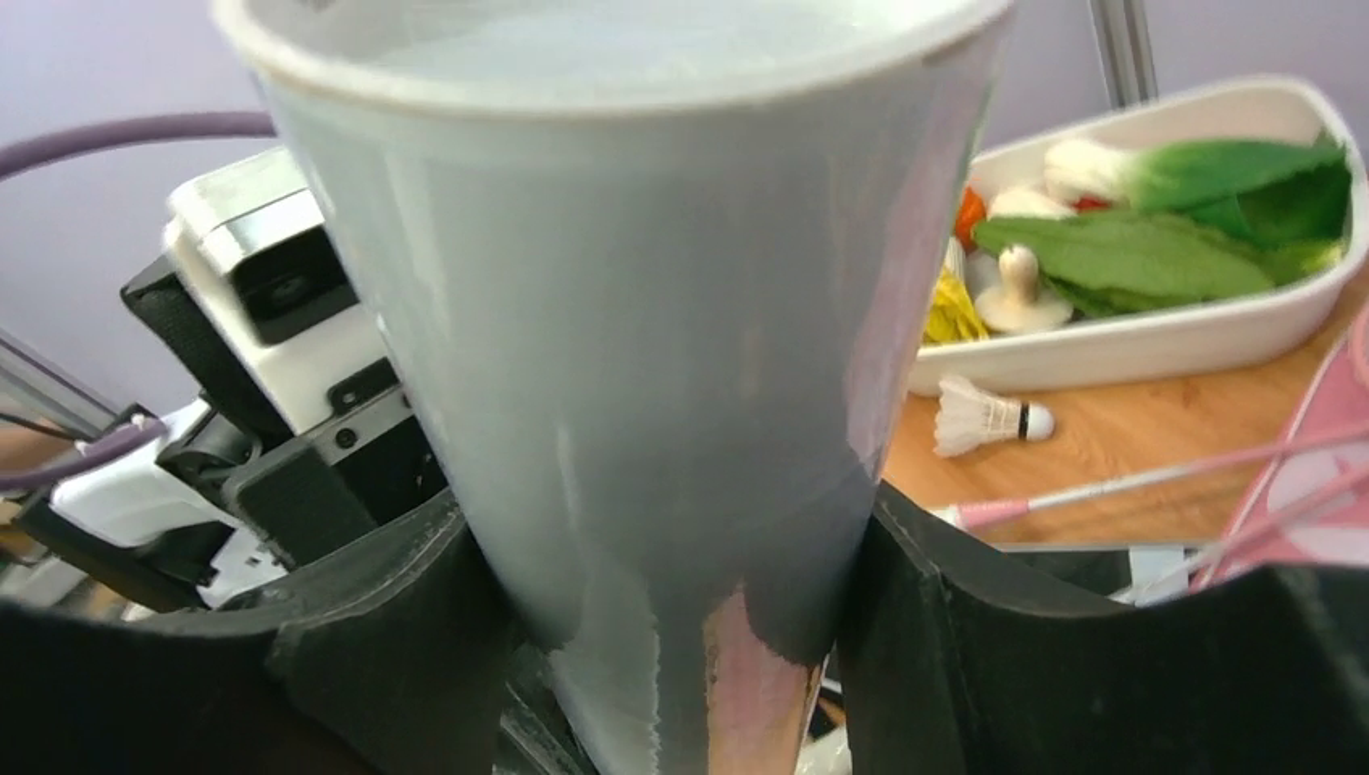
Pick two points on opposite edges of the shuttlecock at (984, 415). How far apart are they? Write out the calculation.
True span ≈ 8.2 cm
Edge pixels: (937, 415), (1051, 415)
Span in pixels = 1051 - 937 = 114 px
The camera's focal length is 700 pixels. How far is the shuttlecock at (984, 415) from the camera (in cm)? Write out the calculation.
Distance = focal length · true span / span in pixels = 700 · 8.2 / 114 = 50.4 cm
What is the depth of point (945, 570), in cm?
8.3
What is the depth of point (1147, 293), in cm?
48.5
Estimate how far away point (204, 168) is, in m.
0.577
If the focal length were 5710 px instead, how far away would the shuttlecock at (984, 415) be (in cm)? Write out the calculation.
Distance = focal length · true span / span in pixels = 5710 · 8.2 / 114 = 410.7 cm
